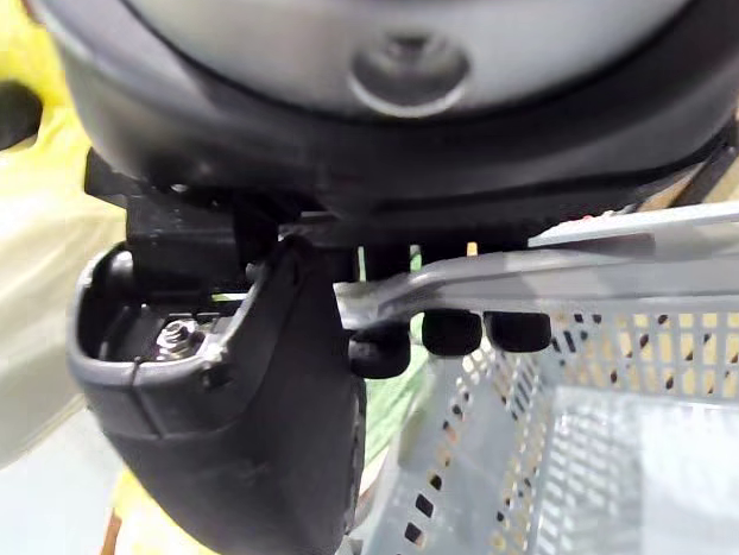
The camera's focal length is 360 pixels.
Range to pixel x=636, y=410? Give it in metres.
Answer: 0.282 m
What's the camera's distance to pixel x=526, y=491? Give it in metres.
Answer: 0.280 m
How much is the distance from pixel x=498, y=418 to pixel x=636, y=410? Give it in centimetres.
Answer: 12.1 cm
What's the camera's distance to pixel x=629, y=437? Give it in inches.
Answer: 10.4 in
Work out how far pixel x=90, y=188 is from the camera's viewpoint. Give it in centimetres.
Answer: 7.1 cm
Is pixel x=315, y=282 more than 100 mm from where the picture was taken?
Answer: no
